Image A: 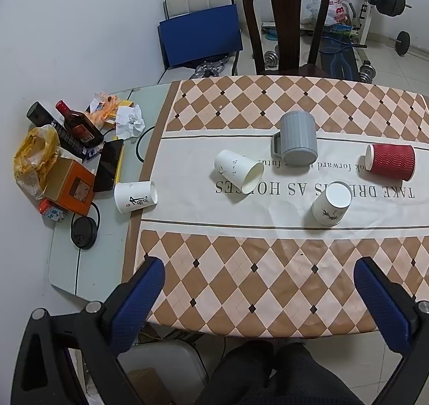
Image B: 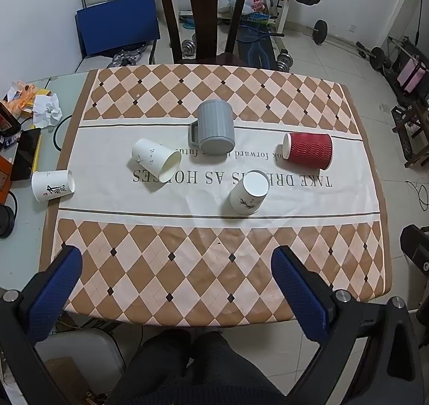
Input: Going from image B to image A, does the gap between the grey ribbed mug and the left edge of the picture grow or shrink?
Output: Grow.
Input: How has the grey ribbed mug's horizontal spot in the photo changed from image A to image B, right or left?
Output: Left.
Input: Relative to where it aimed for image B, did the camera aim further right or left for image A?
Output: Left.
